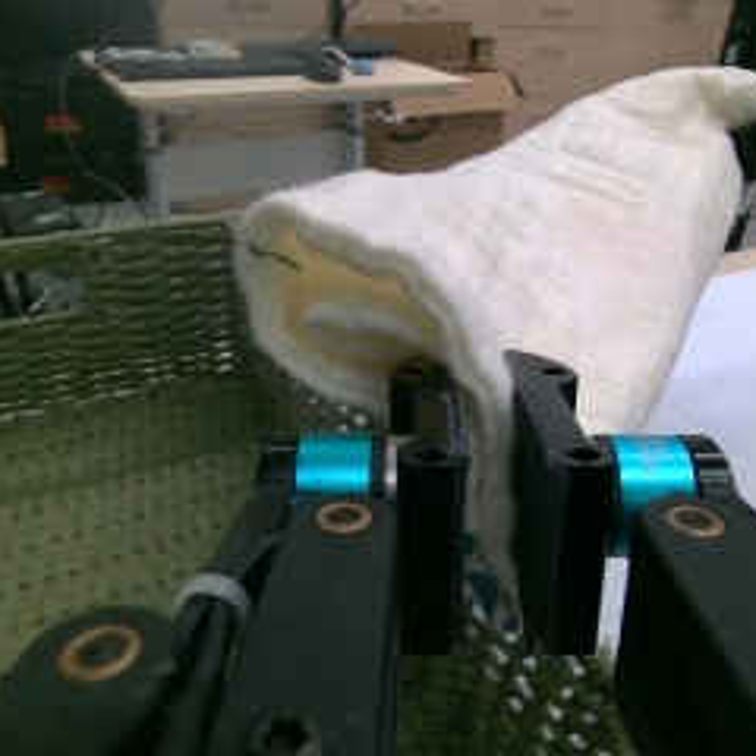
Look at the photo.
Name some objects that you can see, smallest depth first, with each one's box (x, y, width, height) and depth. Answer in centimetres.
white desk: [101, 60, 362, 157], 183.0 cm
cardboard box: [350, 22, 170, 151], 247.0 cm
beige drawer cabinet: [491, 28, 114, 70], 286.5 cm
beige drawer cabinet: [504, 98, 72, 44], 295.8 cm

